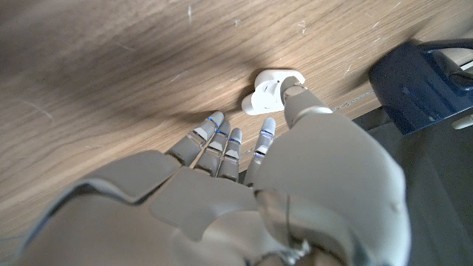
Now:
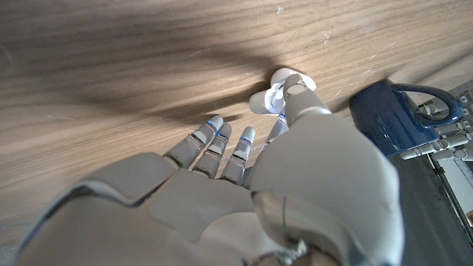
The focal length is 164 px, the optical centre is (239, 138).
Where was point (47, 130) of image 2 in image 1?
[92, 154]
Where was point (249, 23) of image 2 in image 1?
[213, 41]
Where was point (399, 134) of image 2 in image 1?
[433, 103]
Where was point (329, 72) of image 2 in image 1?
[324, 55]
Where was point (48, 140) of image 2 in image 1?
[94, 161]
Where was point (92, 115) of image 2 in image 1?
[117, 139]
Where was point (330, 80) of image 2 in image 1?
[330, 61]
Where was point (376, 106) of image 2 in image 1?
[400, 75]
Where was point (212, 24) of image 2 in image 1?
[181, 53]
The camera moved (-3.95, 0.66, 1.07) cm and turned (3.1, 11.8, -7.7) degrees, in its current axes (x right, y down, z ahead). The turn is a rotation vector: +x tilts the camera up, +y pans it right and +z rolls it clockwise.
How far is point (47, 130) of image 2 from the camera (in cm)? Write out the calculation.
Same point in image 1: (92, 154)
Lens distortion: small
Without the rotation = (92, 154) rotated by (-3.1, -11.8, 7.7) degrees = (13, 141)
Parallax in x = 13 − 47 = -34 px
Pixels from centre = 13 − 239 = -226 px
Depth = (focal length × move right − pixels from centre × move ahead) ÷ parallax = (164 × (-3.95) − (-226) × 1.07) ÷ (-34) = (-647.8 − (-241.82)) ÷ (-34) = -405.98 ÷ (-34) = 11.9 cm
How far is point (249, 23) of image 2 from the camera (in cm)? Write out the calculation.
Same point in image 1: (213, 41)
Lens distortion: small, but non-square pixels can throw off triangulation
Estimated depth ≈ 10.2 cm
